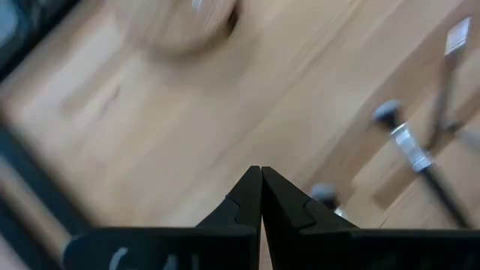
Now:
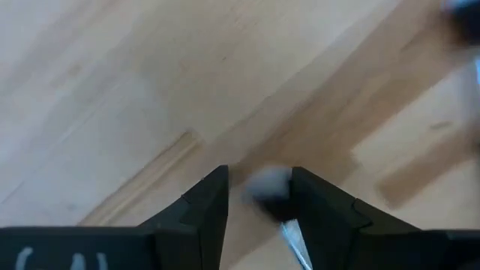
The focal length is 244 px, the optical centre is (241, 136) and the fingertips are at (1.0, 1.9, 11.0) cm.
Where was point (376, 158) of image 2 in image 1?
[367, 183]
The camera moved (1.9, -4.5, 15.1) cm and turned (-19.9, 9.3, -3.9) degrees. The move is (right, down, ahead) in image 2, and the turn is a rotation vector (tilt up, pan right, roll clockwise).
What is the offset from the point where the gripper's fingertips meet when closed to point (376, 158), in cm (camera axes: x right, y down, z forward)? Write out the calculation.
In image 1: (367, 183)
Lens distortion: small
Corrected for the turn = (367, 183) rotated by (19.9, -9.3, 3.9) degrees = (319, 104)
Parallax in x = 319 - 376 = -57 px
Pixels from centre = 319 - 241 = 78 px
Depth = (focal length * move right - pixels from centre * move ahead) / parallax = (244 * 1.9 - 78 * 15.1) / (-57) = (463.6 - 1177.8) / (-57) = -714.2 / (-57) = 12.5 cm
Right of the camera = (x - centre x) * depth / focal length = (376 - 241) * 12.5 / 244 = 6.9 cm
Down from the camera = (y - centre y) * depth / focal length = (158 - 136) * 12.5 / 244 = 1.1 cm
Offset = (right, down, depth) - fingertips = (6.9, 1.1, 12.5) - (1.0, 1.9, 11.0) = (5.9, -0.8, 1.5) cm
Between the fingers? no
